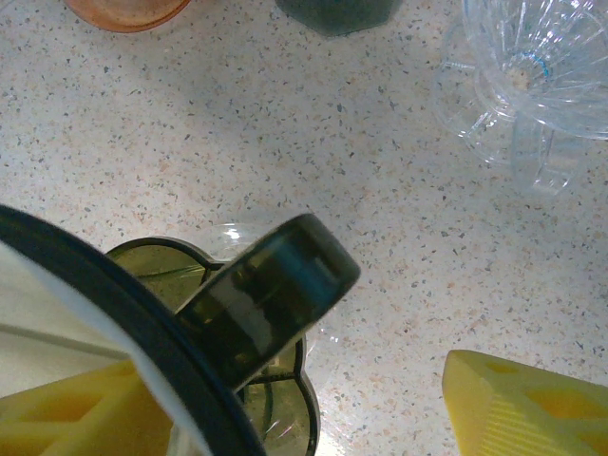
Estimate depth: the spot at (385, 414). No need to be exact.
=> I'd say 22 cm.
Tell me the distance from the camera to the spot at (32, 173). No need to be exact.
=> It's 25 cm away.
Note to self: check how much farther the spot at (36, 90) is from the camera than the spot at (522, 88). No need to be exact.
=> About 3 cm.
How far from the camera would you say the spot at (263, 67) is? No need to be exact.
=> Approximately 23 cm.
Distance of the spot at (385, 414) relative to the spot at (32, 173)? No need to be exact.
=> approx 28 cm
